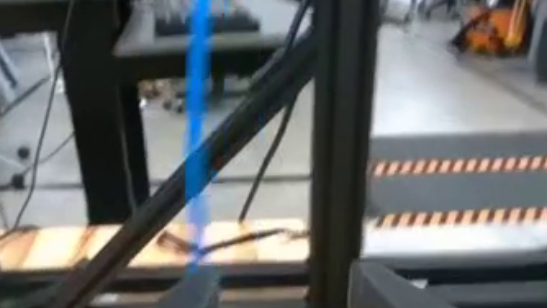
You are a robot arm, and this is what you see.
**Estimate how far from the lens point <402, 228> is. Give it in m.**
1.932 m

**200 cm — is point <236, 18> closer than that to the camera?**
yes

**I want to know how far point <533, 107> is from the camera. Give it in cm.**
335.2 cm

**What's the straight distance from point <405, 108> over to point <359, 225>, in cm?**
301.8 cm

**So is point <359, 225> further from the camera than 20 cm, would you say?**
yes

